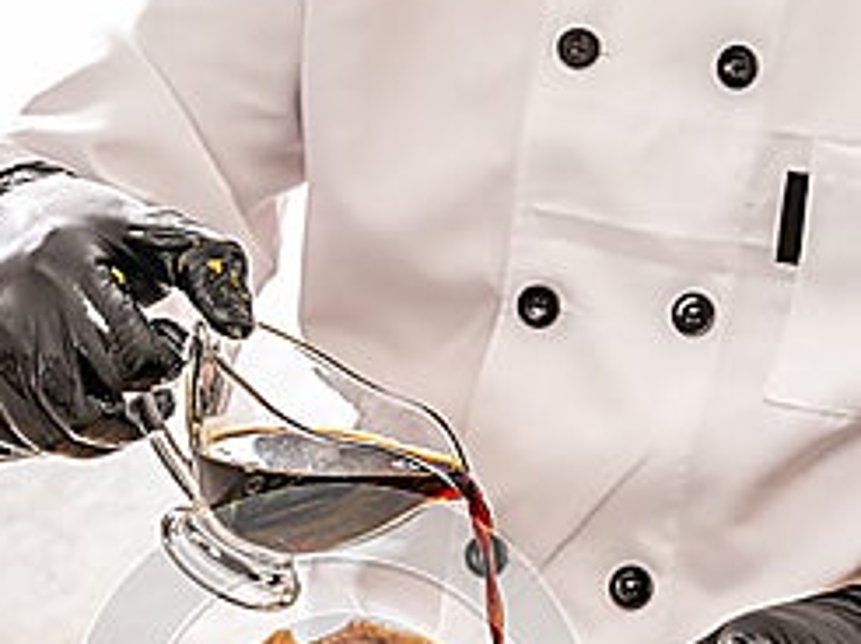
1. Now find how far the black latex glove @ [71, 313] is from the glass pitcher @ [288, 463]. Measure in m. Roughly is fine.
0.1
